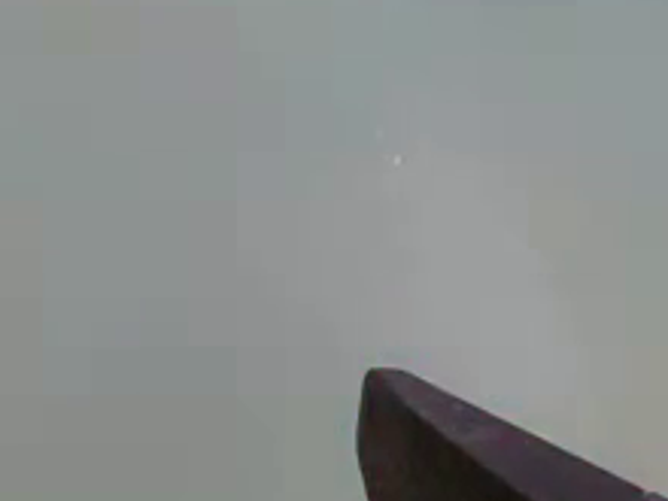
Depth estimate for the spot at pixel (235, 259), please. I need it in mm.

218mm

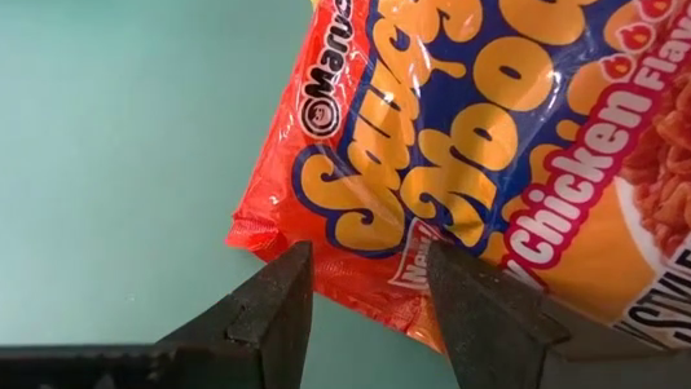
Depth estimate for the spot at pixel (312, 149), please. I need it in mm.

104mm

